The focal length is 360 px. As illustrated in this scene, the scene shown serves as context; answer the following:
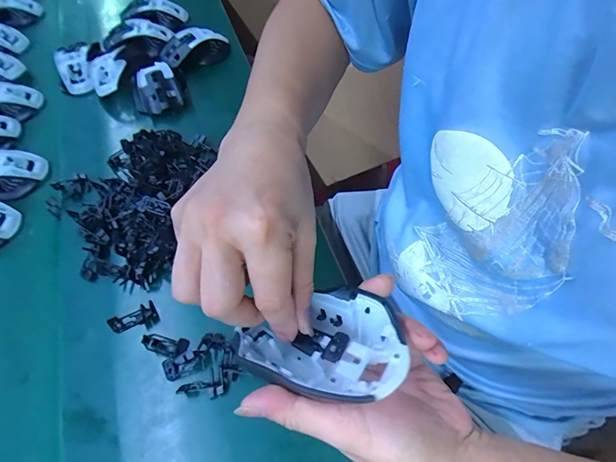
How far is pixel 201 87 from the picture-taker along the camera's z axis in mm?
571

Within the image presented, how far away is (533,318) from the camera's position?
0.841 feet

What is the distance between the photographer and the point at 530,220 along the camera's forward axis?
9.65 inches

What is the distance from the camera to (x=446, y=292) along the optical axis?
0.316 m

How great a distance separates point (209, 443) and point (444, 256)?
27.0cm

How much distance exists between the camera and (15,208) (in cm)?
48.0

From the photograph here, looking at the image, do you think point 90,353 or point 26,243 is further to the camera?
point 26,243

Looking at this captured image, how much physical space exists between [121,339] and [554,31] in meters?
0.431

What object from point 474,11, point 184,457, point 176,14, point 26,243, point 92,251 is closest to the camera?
point 474,11

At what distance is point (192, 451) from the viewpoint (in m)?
0.322

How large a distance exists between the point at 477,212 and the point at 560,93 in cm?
8.9

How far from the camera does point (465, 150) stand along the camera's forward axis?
0.812 ft

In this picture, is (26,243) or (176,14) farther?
(176,14)

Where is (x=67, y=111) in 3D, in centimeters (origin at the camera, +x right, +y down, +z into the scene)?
(-39.4, -19.6, 59.3)

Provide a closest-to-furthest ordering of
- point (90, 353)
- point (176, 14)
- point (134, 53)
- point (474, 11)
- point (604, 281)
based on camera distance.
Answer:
point (604, 281), point (474, 11), point (90, 353), point (134, 53), point (176, 14)

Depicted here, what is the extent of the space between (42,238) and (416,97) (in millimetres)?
474

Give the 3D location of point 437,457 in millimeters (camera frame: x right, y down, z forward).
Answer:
(71, 123, 197)

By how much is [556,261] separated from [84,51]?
28.29 inches

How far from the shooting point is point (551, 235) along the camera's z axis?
22.6 cm

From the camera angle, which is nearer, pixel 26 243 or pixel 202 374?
pixel 202 374

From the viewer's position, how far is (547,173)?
22.5 cm

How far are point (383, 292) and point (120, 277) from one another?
30.6cm

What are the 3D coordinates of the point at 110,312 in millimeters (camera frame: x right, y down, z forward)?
(-210, 86, 384)
